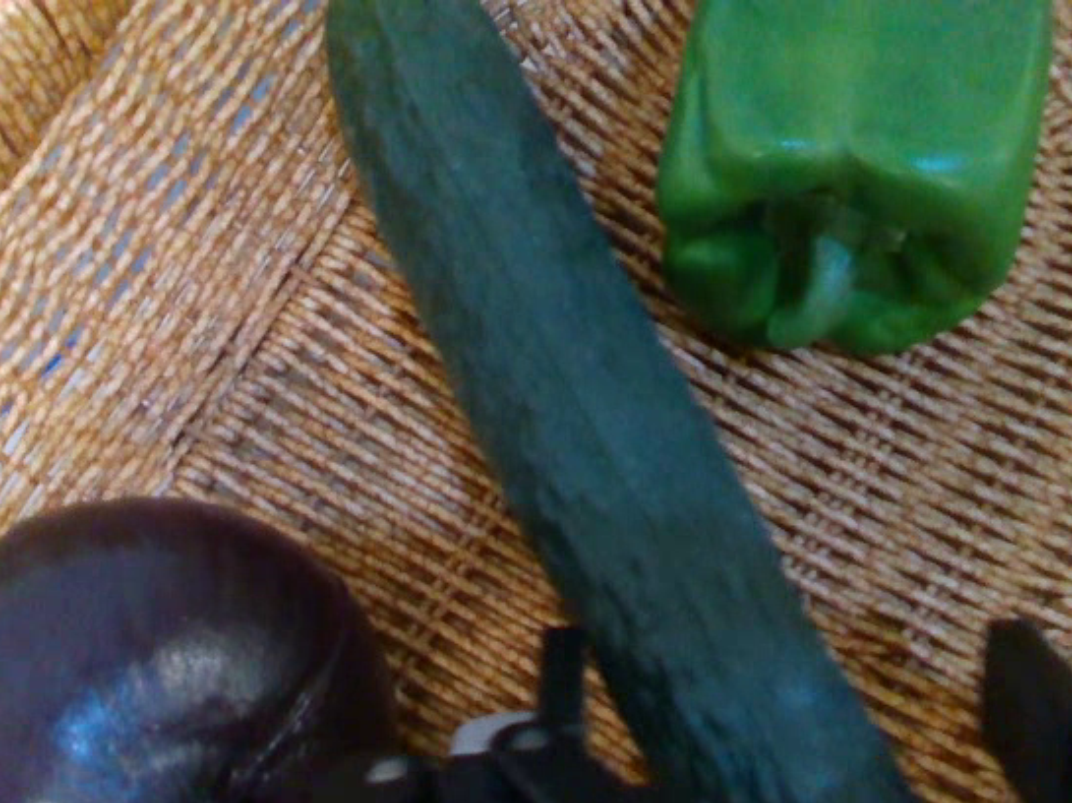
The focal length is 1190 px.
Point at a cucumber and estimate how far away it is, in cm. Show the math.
Position in the image: (569, 414)
Edge pixels: (508, 497), (691, 397)
Span in the image = √((691 - 508)² + (497 - 397)²) = 209 px
Actual span ≈ 3.6 cm
Distance from the camera = focal length · actual span / span in the image = 1190 · 3.6 / 209 = 20.5 cm
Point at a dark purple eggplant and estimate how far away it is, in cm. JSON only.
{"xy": [130, 709], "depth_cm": 16.9}
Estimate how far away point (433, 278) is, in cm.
21.4
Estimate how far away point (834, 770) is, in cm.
17.2
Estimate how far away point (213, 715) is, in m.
0.17
